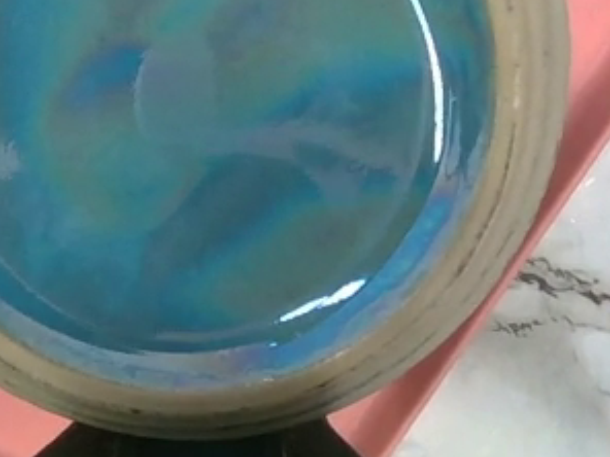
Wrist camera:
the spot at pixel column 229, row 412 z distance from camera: 9.4 cm
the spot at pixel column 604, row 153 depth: 20.9 cm
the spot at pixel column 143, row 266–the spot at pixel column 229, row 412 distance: 2.0 cm
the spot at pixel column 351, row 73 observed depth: 8.5 cm
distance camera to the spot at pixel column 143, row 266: 9.2 cm
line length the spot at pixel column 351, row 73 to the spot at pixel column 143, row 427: 4.8 cm
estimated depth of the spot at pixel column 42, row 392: 9.3 cm
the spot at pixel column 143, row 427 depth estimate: 9.5 cm
